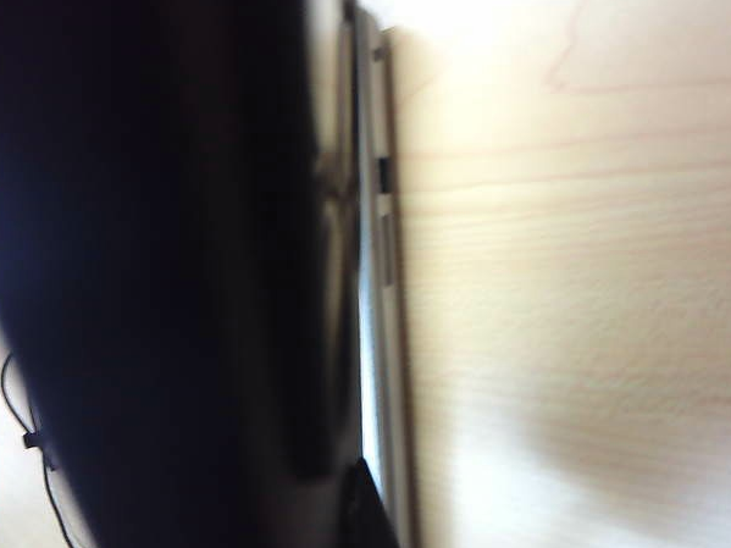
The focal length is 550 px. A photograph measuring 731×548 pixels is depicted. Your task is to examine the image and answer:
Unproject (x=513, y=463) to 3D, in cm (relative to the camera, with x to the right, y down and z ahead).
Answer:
(4.7, 6.0, 17.7)

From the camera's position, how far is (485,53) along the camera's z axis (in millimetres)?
185

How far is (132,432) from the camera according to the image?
0.063 metres

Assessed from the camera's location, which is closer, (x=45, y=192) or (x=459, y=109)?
(x=45, y=192)

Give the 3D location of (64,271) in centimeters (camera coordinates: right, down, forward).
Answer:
(-3.1, 0.0, 5.8)

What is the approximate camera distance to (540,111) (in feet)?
0.559

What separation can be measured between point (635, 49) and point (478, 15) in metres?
0.057

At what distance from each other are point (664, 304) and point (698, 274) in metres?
0.011

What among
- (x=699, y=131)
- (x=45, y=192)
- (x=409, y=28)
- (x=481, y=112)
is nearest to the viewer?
(x=45, y=192)

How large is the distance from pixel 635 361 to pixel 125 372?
0.134 metres

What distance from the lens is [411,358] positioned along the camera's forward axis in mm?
204

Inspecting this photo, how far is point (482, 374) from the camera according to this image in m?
0.185

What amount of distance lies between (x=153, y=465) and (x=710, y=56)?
6.01 inches

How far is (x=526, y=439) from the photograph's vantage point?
174 millimetres

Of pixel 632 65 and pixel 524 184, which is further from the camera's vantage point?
pixel 524 184

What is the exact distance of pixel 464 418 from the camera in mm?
191

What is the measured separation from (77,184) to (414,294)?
0.156 m

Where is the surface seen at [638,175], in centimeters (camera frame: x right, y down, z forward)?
(7.4, -2.7, 14.9)

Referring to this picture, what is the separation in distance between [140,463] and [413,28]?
0.187 m

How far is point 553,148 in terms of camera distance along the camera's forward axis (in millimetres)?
167

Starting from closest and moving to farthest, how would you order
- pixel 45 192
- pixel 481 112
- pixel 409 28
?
pixel 45 192 → pixel 481 112 → pixel 409 28

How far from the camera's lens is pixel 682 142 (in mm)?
142

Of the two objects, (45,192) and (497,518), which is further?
(497,518)
